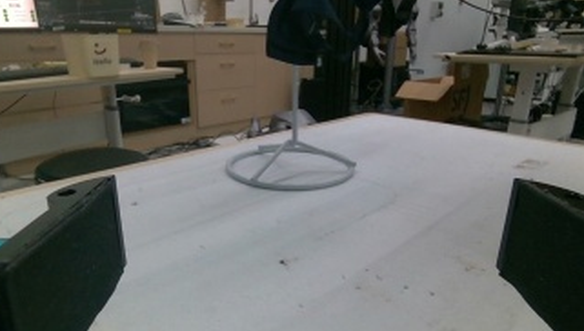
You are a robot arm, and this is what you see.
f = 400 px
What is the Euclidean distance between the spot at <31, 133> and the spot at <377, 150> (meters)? approximately 1.671 m
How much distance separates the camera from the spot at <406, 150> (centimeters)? approximately 51.0 cm
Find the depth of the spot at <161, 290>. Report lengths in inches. approximately 8.5 in
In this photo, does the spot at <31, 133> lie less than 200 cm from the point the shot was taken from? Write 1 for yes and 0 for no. 1
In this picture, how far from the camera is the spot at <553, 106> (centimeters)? approximately 259.2 cm
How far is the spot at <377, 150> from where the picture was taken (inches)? approximately 19.9 in
